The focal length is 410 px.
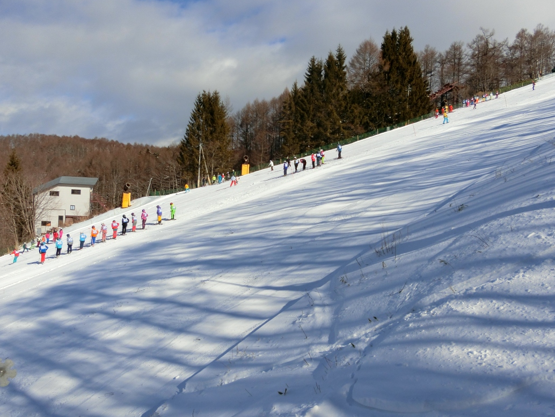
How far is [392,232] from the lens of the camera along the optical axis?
8.91 metres

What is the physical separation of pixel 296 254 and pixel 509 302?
20.3 feet

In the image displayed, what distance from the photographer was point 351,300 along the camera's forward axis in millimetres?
5995

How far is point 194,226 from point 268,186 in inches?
355

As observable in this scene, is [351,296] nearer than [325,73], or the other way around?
[351,296]

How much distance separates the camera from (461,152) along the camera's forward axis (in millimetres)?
18733

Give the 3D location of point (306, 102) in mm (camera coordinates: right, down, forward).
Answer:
(4434, -16320, 63771)

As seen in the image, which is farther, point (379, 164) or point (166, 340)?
point (379, 164)

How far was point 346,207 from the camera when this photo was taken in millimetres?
13621

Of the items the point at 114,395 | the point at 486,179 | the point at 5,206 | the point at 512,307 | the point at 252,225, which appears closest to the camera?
the point at 512,307

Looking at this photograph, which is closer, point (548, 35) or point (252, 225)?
point (252, 225)

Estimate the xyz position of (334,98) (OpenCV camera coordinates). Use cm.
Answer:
(842, -1632, 6136)

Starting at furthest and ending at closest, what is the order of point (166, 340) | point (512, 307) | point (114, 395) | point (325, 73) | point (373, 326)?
point (325, 73) → point (166, 340) → point (114, 395) → point (373, 326) → point (512, 307)

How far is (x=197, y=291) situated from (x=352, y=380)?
6.00m

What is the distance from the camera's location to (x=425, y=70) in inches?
3065

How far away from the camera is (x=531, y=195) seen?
20.6 feet

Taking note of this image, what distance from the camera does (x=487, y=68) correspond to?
67.5 m

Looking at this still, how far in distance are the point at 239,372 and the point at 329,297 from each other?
199 centimetres

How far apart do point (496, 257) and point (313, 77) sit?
6375cm

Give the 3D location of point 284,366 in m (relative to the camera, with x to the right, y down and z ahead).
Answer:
(0.09, 1.91, 4.88)

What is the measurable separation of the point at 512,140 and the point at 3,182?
174 ft

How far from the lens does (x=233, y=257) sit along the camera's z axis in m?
11.2

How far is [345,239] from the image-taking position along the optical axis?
9.82m
